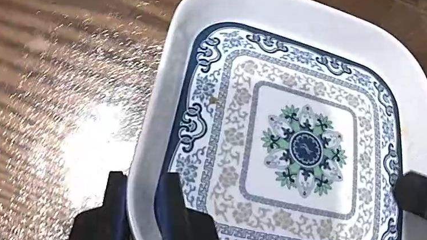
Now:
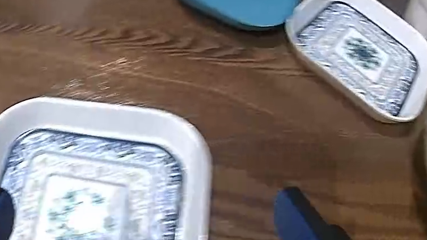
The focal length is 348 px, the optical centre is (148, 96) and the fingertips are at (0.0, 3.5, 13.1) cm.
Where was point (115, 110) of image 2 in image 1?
[334, 15]
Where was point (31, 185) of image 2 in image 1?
[234, 95]
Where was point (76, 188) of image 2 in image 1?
[296, 106]
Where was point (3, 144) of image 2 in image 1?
[189, 35]
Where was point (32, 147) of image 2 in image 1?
[226, 45]
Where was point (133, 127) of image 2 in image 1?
[348, 41]
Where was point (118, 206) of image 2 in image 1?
[347, 134]
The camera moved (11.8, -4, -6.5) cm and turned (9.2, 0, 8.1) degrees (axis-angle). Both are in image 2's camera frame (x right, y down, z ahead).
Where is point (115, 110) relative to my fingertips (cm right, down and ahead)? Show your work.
Same point in image 1: (334, 15)
Lens distortion: large, but it has little effect on this depth
With the camera's turn undone = (334, 15) rotated by (-9.2, 0, -8.1) degrees = (320, 48)
Parallax in x = 320 − 115 = 205 px
Pixels from centre = 320 − 148 = 172 px
Depth = (focal length × move right − pixels from centre × move ahead) / parallax = (348 × 11.8 − 172 × (-6.5)) / 205 = (4106.4 − (-1118)) / 205 = 5224.4 / 205 = 25.5 cm
Right of the camera = (x − centre x) × depth / focal length = (115 − 148) × 25.5 / 348 = -2.4 cm
Down from the camera = (y − centre y) × depth / focal length = (110 − 96) × 25.5 / 348 = 1.0 cm
From the fingertips = (right, down, depth) − fingertips = (-2.4, 1.0, 25.5) − (0.0, 3.5, 13.1) = (-2.4, -2.5, 12.4) cm
Between the fingers? no
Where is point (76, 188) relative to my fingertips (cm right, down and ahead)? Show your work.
Same point in image 1: (296, 106)
Lens distortion: large, but it has little effect on this depth
With the camera's turn undone = (296, 106) rotated by (-9.2, 0, -8.1) degrees = (302, 141)
Parallax in x = 302 − 76 = 226 px
Pixels from centre = 302 − 148 = 154 px
Depth = (focal length × move right − pixels from centre × move ahead) / parallax = (348 × 11.8 − 154 × (-6.5)) / 226 = (4106.4 − (-1001)) / 226 = 5107.4 / 226 = 22.6 cm
Right of the camera ≈ -4.9 cm
Down from the camera ≈ 6.3 cm
From the fingertips = (right, down, depth) − fingertips = (-4.9, 6.3, 22.6) − (0.0, 3.5, 13.1) = (-4.9, 2.8, 9.5) cm
Between the fingers? no
